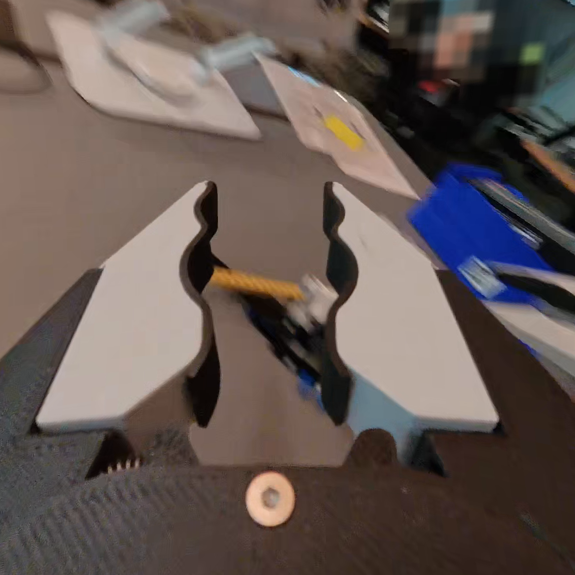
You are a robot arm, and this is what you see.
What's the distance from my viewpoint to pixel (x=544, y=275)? Around 0.277 m.
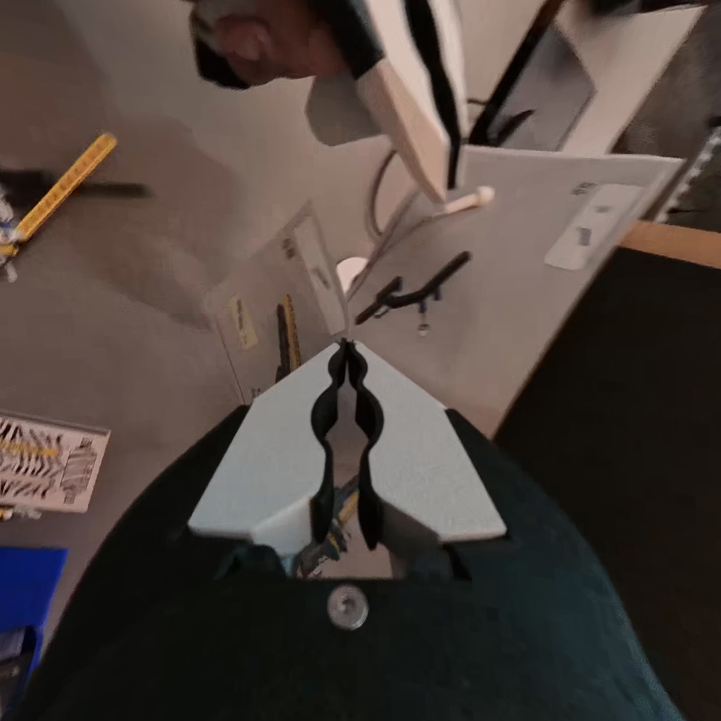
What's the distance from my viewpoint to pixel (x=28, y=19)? Around 0.231 m.
